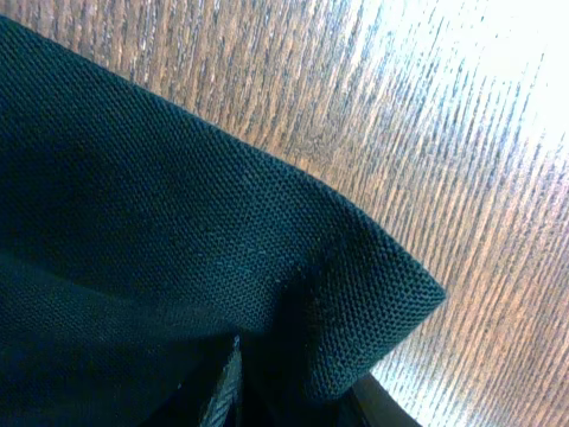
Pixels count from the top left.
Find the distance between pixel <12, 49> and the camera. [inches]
roughly 2.8 in
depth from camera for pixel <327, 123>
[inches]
roughly 3.1 in
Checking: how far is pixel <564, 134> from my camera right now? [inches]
roughly 3.3 in
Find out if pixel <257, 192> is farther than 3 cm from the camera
yep
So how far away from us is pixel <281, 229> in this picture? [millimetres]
roughly 81 mm
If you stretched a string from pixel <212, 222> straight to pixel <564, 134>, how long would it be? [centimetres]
roughly 7.9 cm
